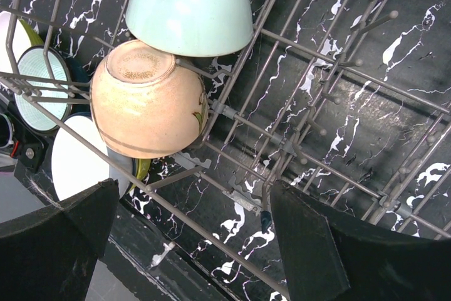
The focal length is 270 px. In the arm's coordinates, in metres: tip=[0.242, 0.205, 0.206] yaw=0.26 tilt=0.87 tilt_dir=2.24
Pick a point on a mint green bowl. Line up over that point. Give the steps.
Mint green bowl: at (199, 28)
Where the gripper would land: (267, 153)
Error right in the picture ~ -0.028 m
Error up in the picture ~ 0.109 m
Picture right, in the arm's axes = (cos(yaw), sin(yaw)) = (cos(0.26), sin(0.26)) = (0.966, 0.257)
Picture up, in the arm's axes = (-sin(yaw), cos(yaw)) = (-0.257, 0.966)
Move = error right * picture right + error up * picture up = -0.028 * (0.966, 0.257) + 0.109 * (-0.257, 0.966) = (-0.055, 0.098) m
Target = tip + move = (0.242, 0.205) + (-0.055, 0.098) = (0.187, 0.303) m
Length of the move = sqrt((-0.055)**2 + 0.098**2) = 0.112 m
Lined up already (within 0.02 m)? 0.112 >= 0.02, so no
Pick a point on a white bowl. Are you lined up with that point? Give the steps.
White bowl: at (79, 169)
Where the gripper would land: (267, 153)
Error right in the picture ~ -0.197 m
Error up in the picture ~ -0.017 m
Picture right, in the arm's axes = (cos(yaw), sin(yaw)) = (cos(0.26), sin(0.26)) = (0.966, 0.257)
Picture up, in the arm's axes = (-sin(yaw), cos(yaw)) = (-0.257, 0.966)
Move = error right * picture right + error up * picture up = -0.197 * (0.966, 0.257) + (-0.017) * (-0.257, 0.966) = (-0.186, -0.067) m
Target = tip + move = (0.242, 0.205) + (-0.186, -0.067) = (0.056, 0.138) m
Length of the move = sqrt((-0.186)**2 + (-0.067)**2) = 0.198 m
Lined up (within 0.02 m)? 0.198 >= 0.02, so no
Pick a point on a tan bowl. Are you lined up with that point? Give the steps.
Tan bowl: at (148, 96)
Where the gripper would land: (267, 153)
Error right in the picture ~ -0.065 m
Error up in the picture ~ 0.056 m
Picture right, in the arm's axes = (cos(yaw), sin(yaw)) = (cos(0.26), sin(0.26)) = (0.966, 0.257)
Picture up, in the arm's axes = (-sin(yaw), cos(yaw)) = (-0.257, 0.966)
Move = error right * picture right + error up * picture up = -0.065 * (0.966, 0.257) + 0.056 * (-0.257, 0.966) = (-0.077, 0.037) m
Target = tip + move = (0.242, 0.205) + (-0.077, 0.037) = (0.165, 0.242) m
Length of the move = sqrt((-0.077)**2 + 0.037**2) = 0.085 m
Lined up (within 0.02 m)? 0.085 >= 0.02, so no
